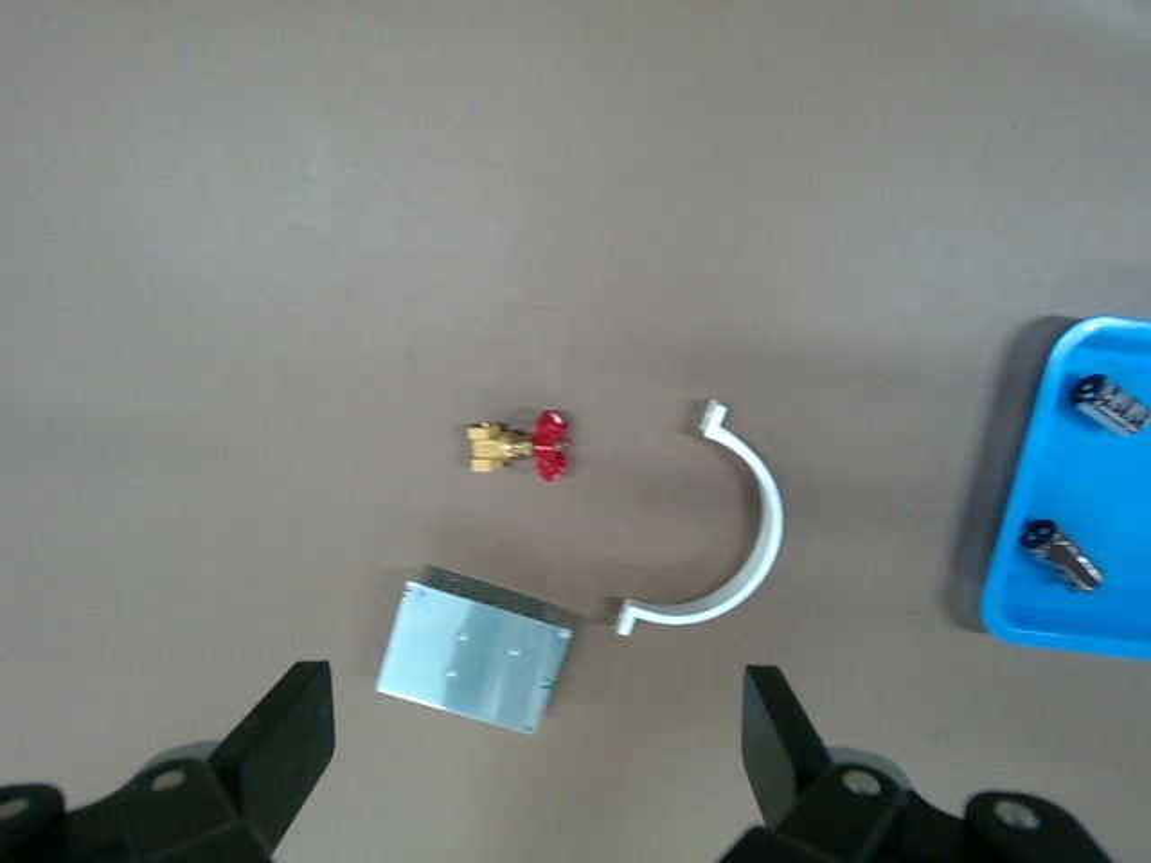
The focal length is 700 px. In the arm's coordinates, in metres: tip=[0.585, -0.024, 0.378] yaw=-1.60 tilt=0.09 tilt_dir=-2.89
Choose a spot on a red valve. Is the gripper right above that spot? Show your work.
Red valve: pixel (549, 441)
Where the gripper would land: (554, 442)
Gap right in the picture ≈ -0.004 m
Gap up in the picture ≈ 0.001 m
Picture right, in the arm's axes = (cos(yaw), sin(yaw)) = (cos(-1.60), sin(-1.60)) = (-0.029, -1.000)
Picture up, in the arm's axes = (-sin(yaw), cos(yaw)) = (1.000, -0.029)
Move = gap right × picture right + gap up × picture up = -0.004 × (-0.029, -1.000) + 0.001 × (1.000, -0.029) = (0.001, 0.004) m
Goal = tip + move = (0.585, -0.024) + (0.001, 0.004) = (0.586, -0.020) m
Length of the move = √(0.001² + 0.004²) = 0.004 m
Lined up (within 0.02 m)? 0.004 < 0.02, so yes
